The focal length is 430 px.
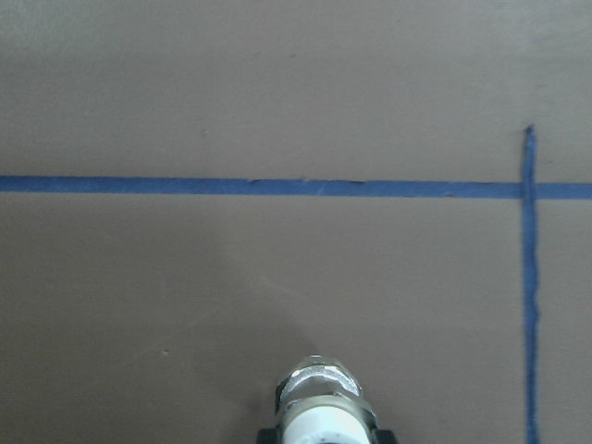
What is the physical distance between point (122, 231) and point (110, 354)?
73 millimetres

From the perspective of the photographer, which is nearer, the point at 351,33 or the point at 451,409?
the point at 451,409

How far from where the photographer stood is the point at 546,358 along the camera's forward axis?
0.822 feet

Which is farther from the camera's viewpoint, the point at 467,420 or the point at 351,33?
the point at 351,33

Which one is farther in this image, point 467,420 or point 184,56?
point 184,56

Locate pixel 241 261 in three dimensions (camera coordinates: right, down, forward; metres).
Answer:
(-0.033, 0.022, 0.258)

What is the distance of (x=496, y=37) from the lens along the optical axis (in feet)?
0.88

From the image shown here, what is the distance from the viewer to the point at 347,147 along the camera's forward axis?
26.3 cm

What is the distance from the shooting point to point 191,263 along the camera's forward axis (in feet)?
0.85

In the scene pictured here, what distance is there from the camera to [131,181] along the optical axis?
263 millimetres

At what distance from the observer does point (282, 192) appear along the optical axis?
261mm

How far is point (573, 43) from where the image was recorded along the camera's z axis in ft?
0.88

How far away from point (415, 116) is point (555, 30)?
4.11 inches

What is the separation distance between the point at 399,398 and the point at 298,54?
21.6 cm

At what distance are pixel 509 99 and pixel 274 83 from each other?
0.476 ft

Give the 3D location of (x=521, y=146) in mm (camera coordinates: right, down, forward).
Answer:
(137, -47, 262)

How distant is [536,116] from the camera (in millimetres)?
263

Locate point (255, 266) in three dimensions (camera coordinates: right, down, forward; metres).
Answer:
(-0.024, 0.025, 0.257)

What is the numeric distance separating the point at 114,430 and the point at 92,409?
0.058 ft

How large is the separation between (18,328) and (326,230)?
19.2 centimetres

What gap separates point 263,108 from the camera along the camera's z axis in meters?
0.27
